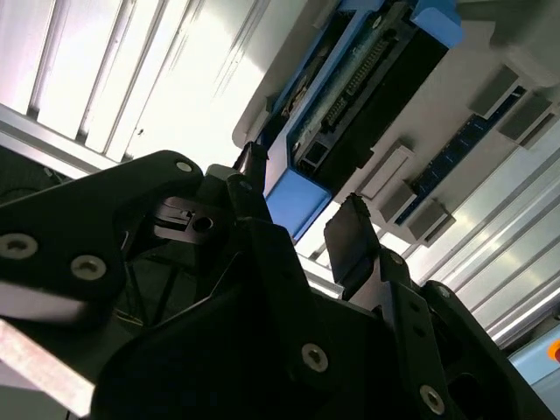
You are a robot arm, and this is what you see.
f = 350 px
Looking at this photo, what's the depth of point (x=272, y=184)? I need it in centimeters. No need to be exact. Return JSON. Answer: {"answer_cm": 14}
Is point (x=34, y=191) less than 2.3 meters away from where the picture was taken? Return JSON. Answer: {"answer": true}
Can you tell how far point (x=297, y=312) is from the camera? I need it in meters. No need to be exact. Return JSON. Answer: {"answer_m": 0.07}
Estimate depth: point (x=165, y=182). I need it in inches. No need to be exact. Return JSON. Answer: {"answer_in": 4}
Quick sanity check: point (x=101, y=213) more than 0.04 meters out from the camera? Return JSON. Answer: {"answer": true}
